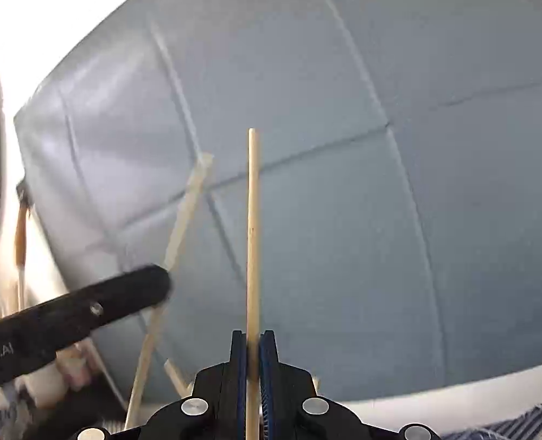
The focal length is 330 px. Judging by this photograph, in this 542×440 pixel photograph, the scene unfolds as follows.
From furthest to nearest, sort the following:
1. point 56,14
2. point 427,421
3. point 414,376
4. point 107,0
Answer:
1. point 56,14
2. point 107,0
3. point 414,376
4. point 427,421

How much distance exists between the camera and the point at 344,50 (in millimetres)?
292

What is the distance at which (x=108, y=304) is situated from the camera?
110 mm

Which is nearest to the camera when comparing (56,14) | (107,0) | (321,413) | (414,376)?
(321,413)

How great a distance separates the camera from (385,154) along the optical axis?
0.299 m

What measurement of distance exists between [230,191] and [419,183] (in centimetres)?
19.7

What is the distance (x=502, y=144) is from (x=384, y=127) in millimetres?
119

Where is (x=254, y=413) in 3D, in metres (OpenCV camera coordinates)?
(-0.005, 0.072, 0.110)

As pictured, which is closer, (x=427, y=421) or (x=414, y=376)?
(x=427, y=421)

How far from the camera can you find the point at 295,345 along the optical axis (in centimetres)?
37.6

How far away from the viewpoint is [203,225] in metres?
0.383

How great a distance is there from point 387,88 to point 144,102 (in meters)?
0.284

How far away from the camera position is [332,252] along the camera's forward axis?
1.103 ft

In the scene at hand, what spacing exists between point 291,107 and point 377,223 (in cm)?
14.2

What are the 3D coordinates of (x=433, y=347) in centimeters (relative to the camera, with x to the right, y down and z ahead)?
(18.3, 13.4, 31.8)

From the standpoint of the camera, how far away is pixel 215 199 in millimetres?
371

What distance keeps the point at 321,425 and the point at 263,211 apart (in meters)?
0.293

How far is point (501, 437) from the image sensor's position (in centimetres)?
22.0

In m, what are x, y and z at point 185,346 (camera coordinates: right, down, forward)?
(-0.122, 0.180, 0.441)

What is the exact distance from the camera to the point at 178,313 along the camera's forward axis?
0.430 meters

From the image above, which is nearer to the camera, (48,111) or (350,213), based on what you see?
(350,213)

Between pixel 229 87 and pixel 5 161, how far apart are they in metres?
0.545
